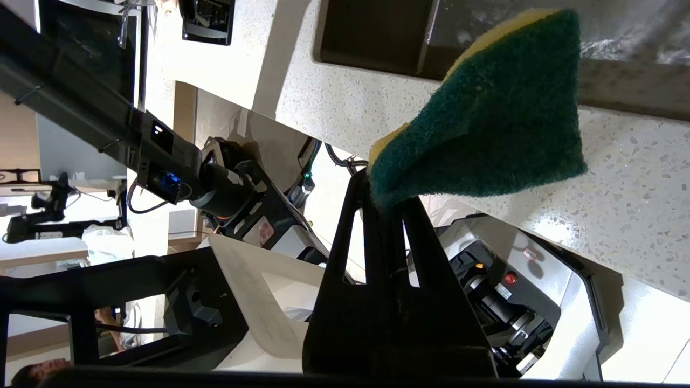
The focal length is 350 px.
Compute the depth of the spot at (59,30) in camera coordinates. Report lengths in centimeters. Approx. 104.8 cm
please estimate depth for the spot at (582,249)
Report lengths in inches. Approx. 9.6 in
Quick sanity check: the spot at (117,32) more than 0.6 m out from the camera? Yes
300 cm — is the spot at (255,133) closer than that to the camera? Yes
